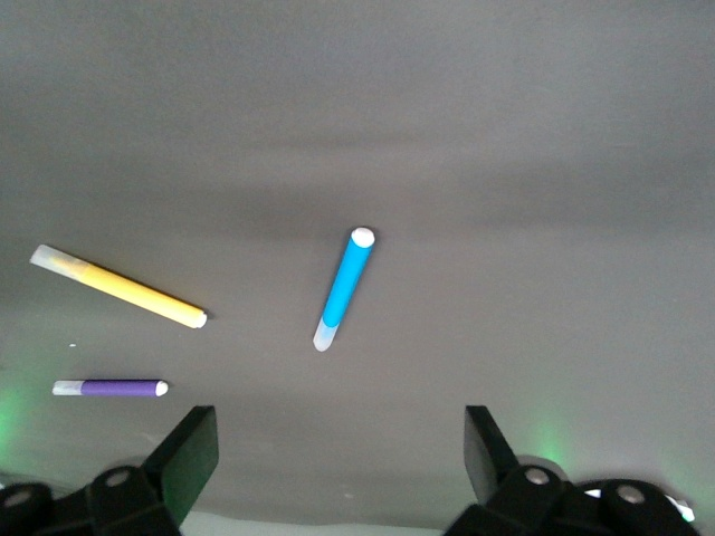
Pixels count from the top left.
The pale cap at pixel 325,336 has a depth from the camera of 361 mm.
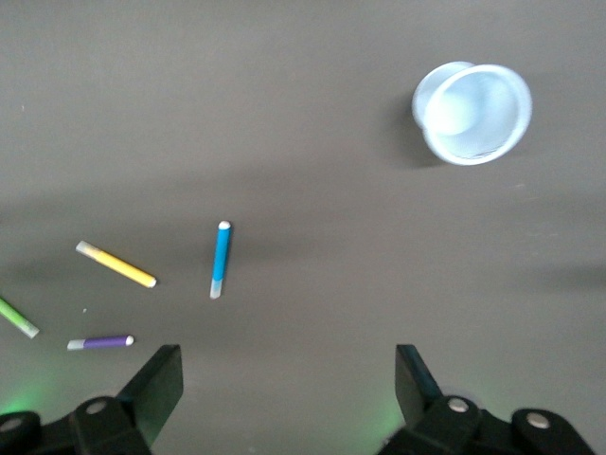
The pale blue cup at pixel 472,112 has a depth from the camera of 421 mm.
